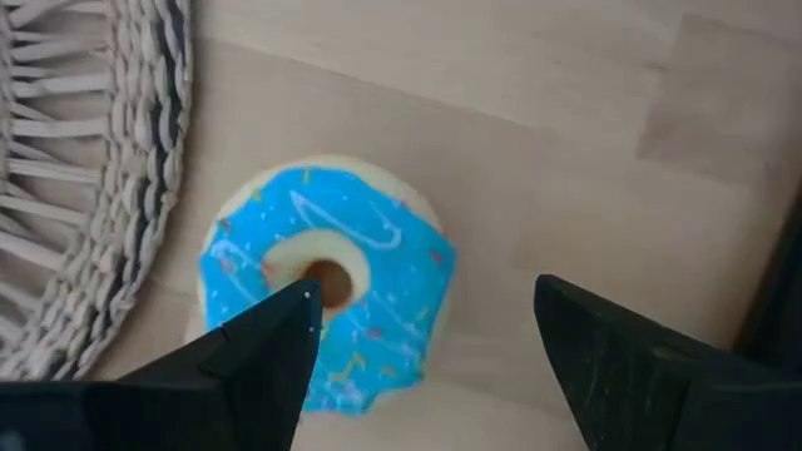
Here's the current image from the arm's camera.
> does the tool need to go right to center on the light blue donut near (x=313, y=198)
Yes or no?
no
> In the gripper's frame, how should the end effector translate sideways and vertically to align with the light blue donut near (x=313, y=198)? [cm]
left by 3.6 cm / up by 2.2 cm
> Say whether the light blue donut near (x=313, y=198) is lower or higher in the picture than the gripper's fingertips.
higher
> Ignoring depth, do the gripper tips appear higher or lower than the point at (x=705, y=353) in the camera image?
higher
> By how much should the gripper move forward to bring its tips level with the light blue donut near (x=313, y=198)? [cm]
1.5 cm
